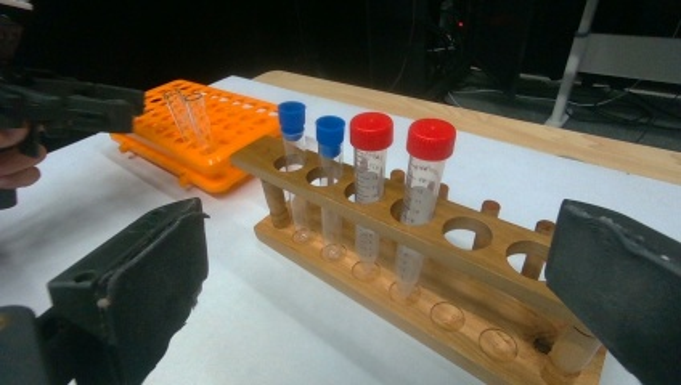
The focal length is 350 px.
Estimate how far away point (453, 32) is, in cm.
190.9
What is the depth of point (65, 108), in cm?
24.3
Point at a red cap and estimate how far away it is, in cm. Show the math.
Position in the image: (371, 124)
Opposite edges: (350, 131), (392, 131)
Apparent span = 392 - 350 = 42 px
Actual span ≈ 1.9 cm
Distance = focal length × actual span / apparent span = 350 × 1.9 / 42 = 15.8 cm
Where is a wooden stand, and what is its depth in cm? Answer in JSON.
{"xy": [484, 313], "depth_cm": 20.7}
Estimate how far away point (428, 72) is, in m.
1.68
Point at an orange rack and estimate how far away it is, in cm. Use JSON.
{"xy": [241, 116], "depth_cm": 38.5}
